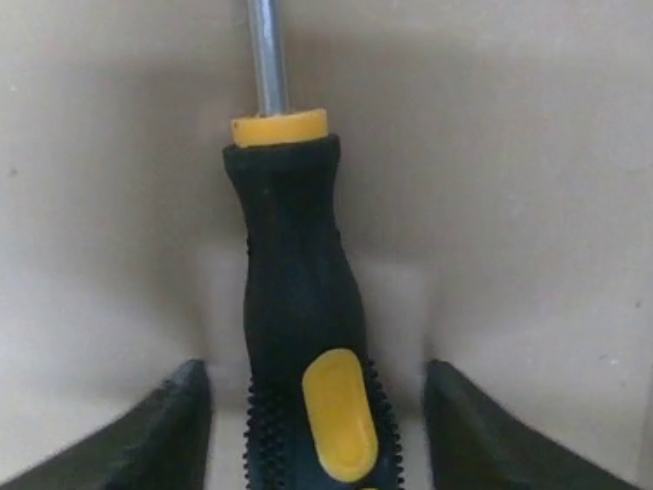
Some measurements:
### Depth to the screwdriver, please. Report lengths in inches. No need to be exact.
approximately 5 inches

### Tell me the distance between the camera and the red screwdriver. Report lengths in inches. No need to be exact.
not in the image

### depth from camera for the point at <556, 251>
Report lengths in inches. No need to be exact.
approximately 6 inches

